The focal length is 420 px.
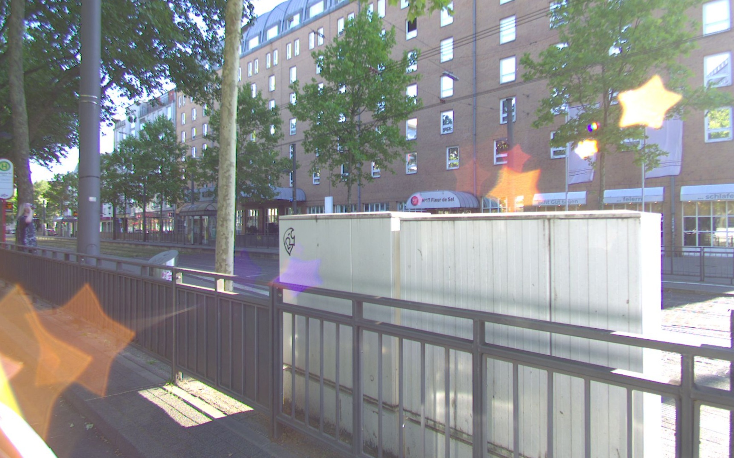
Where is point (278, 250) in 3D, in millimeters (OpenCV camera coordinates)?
(-641, 150, 3052)

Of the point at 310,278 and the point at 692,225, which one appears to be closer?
the point at 310,278

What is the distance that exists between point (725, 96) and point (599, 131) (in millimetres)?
2929

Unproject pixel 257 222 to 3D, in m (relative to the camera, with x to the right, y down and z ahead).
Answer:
(-13.07, -0.77, 50.09)

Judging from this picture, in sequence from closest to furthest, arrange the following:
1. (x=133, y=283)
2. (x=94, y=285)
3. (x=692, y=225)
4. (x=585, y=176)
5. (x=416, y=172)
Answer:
(x=94, y=285), (x=133, y=283), (x=585, y=176), (x=692, y=225), (x=416, y=172)

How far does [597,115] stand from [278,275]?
1122cm

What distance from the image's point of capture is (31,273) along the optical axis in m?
7.35

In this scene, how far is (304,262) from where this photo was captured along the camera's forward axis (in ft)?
64.5

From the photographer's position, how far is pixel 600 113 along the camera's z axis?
13.0 m

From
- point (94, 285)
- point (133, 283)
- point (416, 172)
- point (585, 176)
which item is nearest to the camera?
point (94, 285)

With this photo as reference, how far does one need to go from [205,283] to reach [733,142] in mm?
25871

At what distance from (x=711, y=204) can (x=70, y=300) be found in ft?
91.5

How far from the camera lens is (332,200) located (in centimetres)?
4109

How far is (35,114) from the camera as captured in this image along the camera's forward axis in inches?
807

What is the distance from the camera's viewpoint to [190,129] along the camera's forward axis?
202ft

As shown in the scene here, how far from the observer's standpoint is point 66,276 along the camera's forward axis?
5.86 meters

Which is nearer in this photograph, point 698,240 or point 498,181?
point 698,240

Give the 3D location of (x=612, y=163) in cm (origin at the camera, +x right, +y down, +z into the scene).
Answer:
(1441, -376, 2533)

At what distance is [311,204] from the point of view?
43.2m

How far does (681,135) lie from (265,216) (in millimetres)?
39673

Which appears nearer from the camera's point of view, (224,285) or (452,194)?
(224,285)

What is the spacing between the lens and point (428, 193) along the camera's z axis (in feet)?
100

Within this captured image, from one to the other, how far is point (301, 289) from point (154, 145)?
33352 mm
